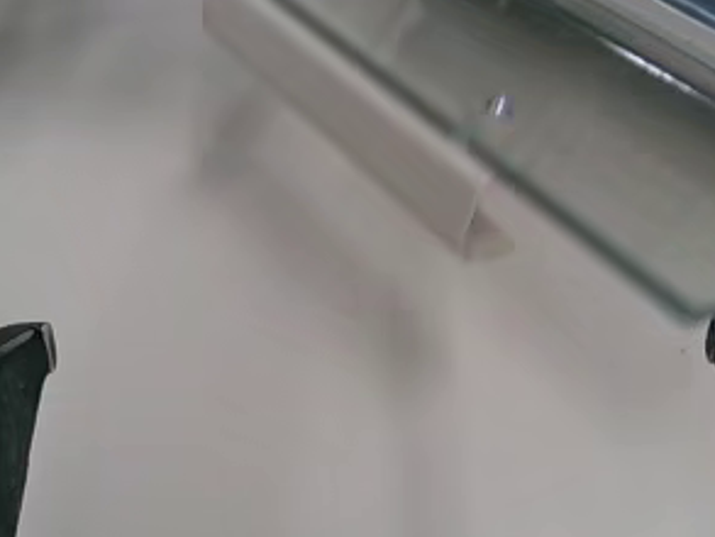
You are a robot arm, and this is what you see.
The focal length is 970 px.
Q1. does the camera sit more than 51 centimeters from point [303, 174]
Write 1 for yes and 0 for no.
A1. 0

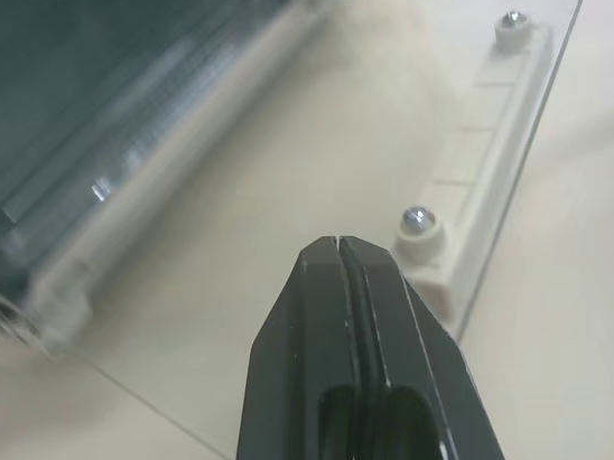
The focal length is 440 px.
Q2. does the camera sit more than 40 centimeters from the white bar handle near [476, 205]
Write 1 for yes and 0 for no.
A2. 0

